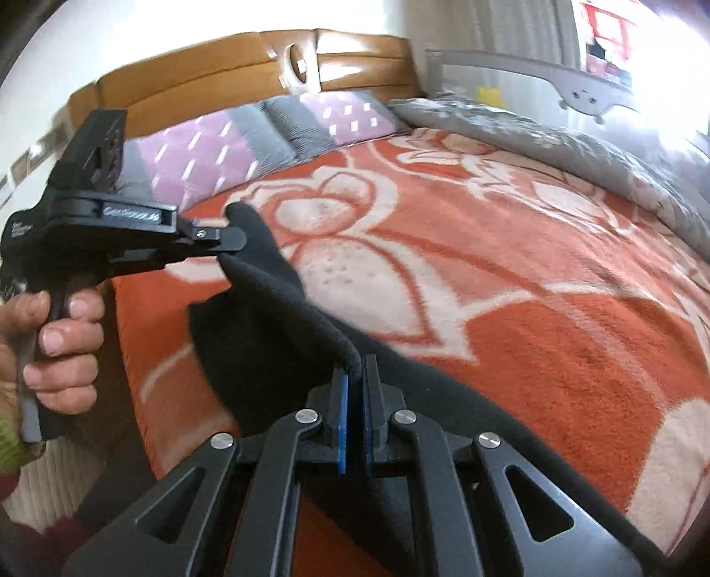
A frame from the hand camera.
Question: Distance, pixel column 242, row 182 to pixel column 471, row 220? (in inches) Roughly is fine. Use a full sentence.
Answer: The distance separating pixel column 242, row 182 and pixel column 471, row 220 is roughly 25 inches.

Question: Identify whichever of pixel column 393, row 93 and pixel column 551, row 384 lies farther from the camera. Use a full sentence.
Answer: Measured from the camera, the farther of pixel column 393, row 93 and pixel column 551, row 384 is pixel column 393, row 93.

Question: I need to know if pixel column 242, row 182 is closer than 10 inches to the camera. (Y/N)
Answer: N

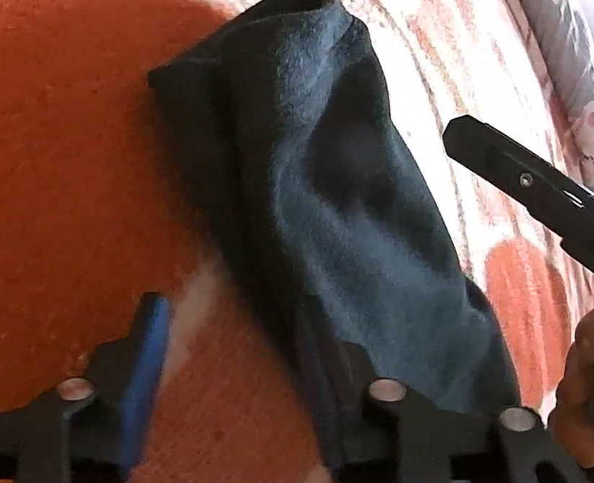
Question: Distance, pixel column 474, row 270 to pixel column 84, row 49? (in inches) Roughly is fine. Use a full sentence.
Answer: The distance separating pixel column 474, row 270 and pixel column 84, row 49 is roughly 15 inches.

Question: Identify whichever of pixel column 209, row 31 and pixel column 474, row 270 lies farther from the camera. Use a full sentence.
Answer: Measured from the camera, the farther of pixel column 209, row 31 and pixel column 474, row 270 is pixel column 474, row 270.

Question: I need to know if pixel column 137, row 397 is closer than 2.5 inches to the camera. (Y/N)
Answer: N

